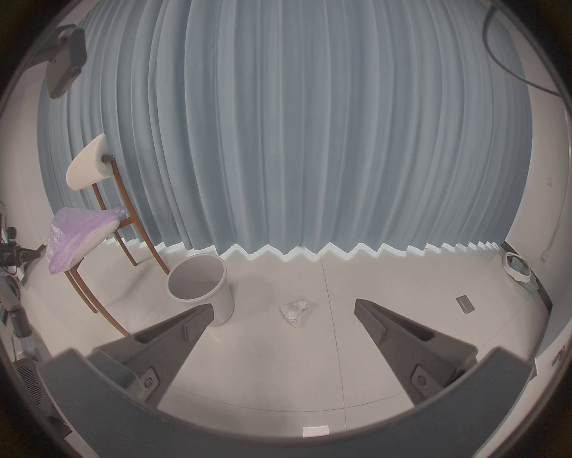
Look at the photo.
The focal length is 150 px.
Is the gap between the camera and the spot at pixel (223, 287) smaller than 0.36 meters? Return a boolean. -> false
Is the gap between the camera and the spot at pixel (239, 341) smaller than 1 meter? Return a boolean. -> true
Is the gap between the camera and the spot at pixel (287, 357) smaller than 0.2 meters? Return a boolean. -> false
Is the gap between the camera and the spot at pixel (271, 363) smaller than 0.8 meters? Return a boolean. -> true
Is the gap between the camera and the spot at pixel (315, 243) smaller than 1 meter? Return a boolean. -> true
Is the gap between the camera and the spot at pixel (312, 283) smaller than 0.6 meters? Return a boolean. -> false
